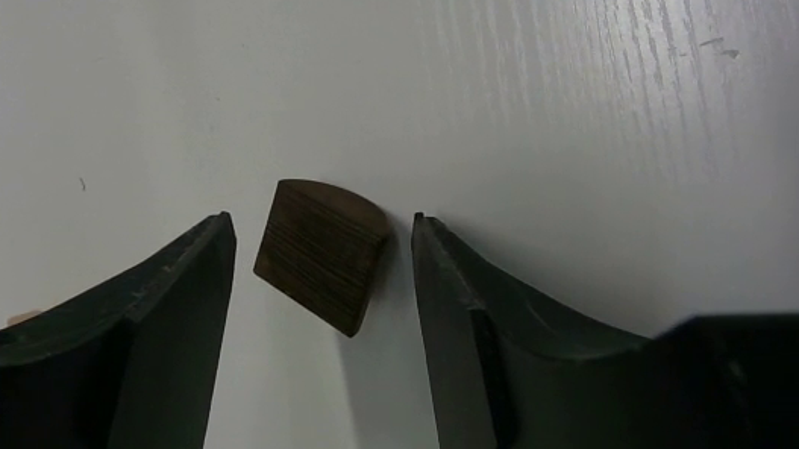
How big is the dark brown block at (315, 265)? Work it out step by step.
True size: about 3.3 cm
Edges: (302, 306), (340, 189)
Size in the image = sqrt((340 - 302)^2 + (306 - 189)^2) = 123 px
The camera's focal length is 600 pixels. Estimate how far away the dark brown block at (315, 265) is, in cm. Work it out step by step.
Depth = focal length * true size / size in the image = 600 * 3.3 / 123 = 16.1 cm
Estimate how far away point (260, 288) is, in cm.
19.2
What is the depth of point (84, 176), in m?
0.24
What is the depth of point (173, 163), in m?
0.21
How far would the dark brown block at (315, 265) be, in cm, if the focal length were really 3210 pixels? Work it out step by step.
Depth = focal length * true size / size in the image = 3210 * 3.3 / 123 = 86.1 cm
